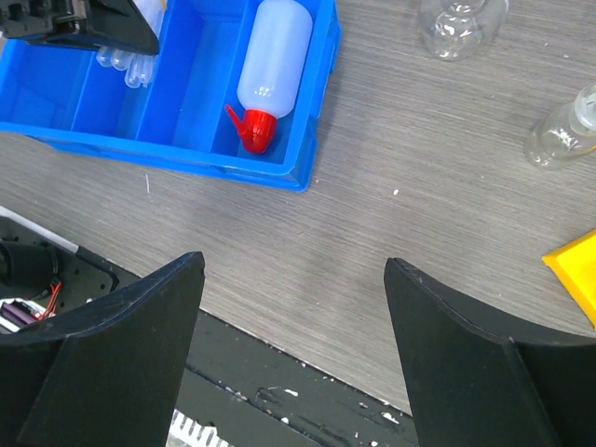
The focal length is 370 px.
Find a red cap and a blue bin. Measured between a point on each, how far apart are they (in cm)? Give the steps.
Red cap: at (257, 128), depth: about 35.1 cm
Blue bin: at (150, 118), depth: about 37.7 cm
Gap in the image plane: about 11.6 cm
Depth gap = 37.7 - 35.1 = 2.6 cm
Straight-line distance = sqrt(gap in the image plane^2 + depth gap^2) = sqrt(11.6^2 + 2.6^2) = 11.9 cm
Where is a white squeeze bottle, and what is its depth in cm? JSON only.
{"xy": [282, 28], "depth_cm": 34.8}
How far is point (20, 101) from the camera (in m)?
0.402
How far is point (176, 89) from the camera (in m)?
0.408
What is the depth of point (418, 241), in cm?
35.1
